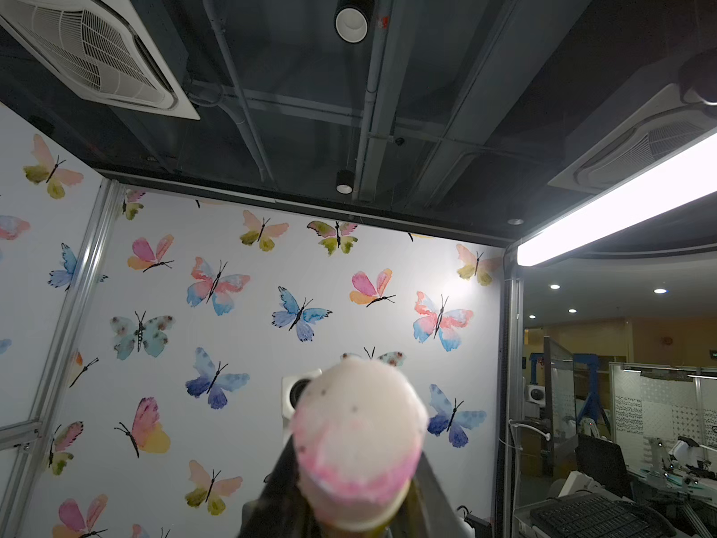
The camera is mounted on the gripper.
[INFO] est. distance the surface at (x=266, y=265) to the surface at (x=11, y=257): 470 mm
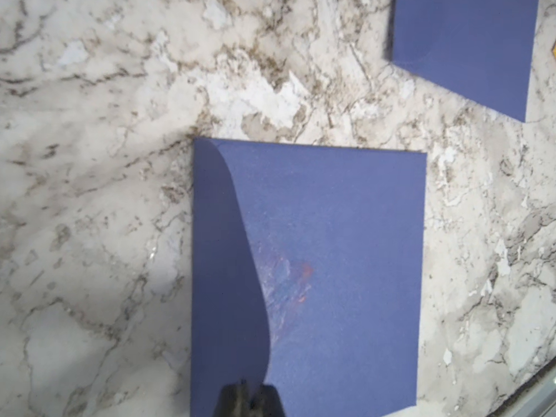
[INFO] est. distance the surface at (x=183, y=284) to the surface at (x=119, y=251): 23 mm
